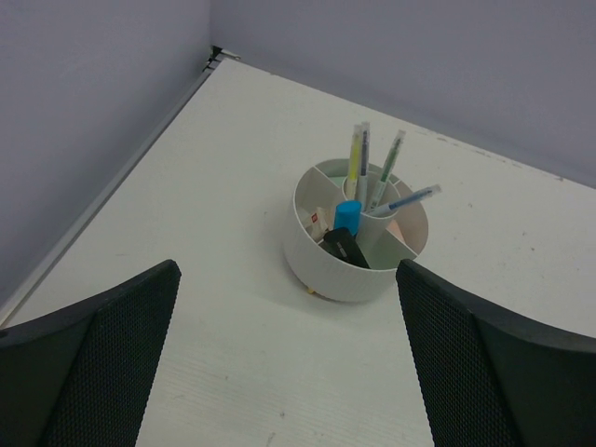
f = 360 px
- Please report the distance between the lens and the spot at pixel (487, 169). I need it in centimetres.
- About 62.7 centimetres from the camera.
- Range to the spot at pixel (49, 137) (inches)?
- Somewhere near 14.3 inches.
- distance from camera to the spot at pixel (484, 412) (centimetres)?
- Roughly 8.2 centimetres from the viewpoint.
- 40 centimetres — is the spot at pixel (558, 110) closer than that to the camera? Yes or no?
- no
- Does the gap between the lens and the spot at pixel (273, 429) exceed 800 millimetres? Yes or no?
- no
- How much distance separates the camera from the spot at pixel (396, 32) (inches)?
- I'd estimate 23.1 inches.
